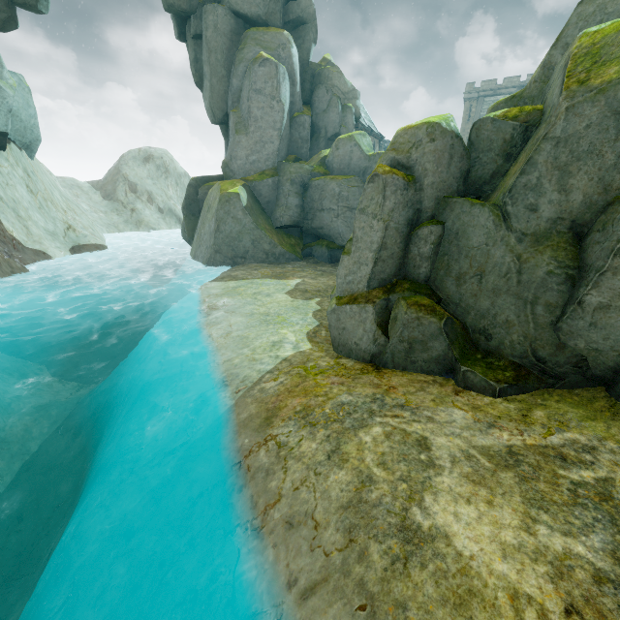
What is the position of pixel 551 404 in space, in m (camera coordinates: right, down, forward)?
(4.22, 1.65, 5.41)

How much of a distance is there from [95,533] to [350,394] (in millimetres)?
5451

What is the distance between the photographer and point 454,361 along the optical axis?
21.4 feet

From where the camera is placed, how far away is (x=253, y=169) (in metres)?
23.5

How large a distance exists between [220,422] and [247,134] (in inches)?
890

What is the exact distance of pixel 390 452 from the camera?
4645mm

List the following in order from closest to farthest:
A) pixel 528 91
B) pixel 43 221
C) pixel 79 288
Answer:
pixel 528 91 → pixel 79 288 → pixel 43 221

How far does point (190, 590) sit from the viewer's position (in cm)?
436

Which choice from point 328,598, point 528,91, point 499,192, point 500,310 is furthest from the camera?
point 528,91

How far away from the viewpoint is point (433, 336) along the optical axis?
6648 mm

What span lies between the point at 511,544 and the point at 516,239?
5.14 meters

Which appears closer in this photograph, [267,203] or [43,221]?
[267,203]

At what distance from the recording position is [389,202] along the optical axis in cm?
732

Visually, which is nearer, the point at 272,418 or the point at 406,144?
the point at 272,418

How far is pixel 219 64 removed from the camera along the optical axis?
23750mm

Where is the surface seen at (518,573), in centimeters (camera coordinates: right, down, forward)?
(205, 260, 305)

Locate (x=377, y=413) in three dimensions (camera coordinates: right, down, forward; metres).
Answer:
(1.21, 1.86, 5.58)

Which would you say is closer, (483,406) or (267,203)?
(483,406)

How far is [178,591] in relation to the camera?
4426mm

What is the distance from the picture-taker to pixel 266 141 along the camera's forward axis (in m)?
23.3

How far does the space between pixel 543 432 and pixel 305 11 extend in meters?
32.7

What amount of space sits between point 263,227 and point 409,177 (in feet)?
53.4

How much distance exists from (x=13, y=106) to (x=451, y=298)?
32.6m
